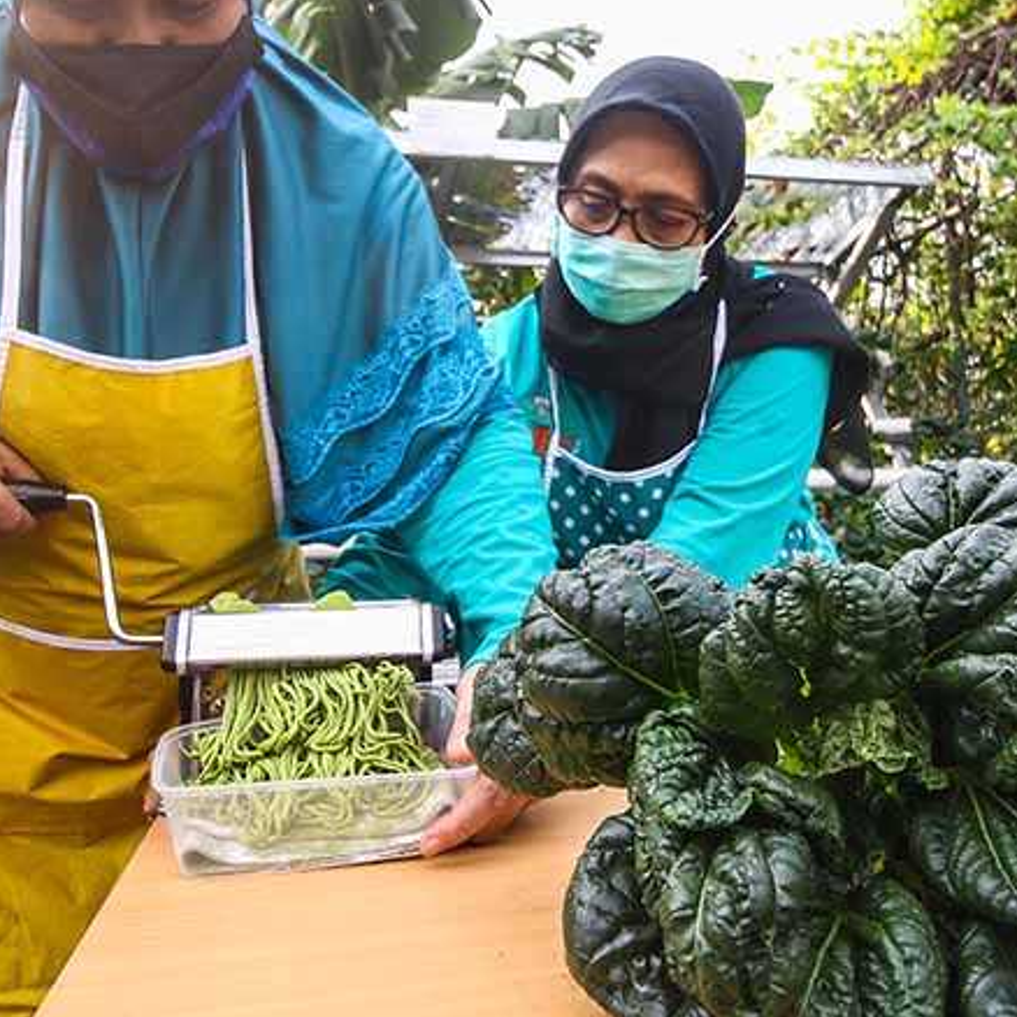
farthest of the spot at pixel <913, 816> and the clear plastic container: The clear plastic container.
the dark face mask seen at <140, 96> depth value: 98 cm.
camera depth of the pasta machine roller: 85 cm.
distance camera to the woman wearing eyeglasses seen at <669, 344>: 141 cm.
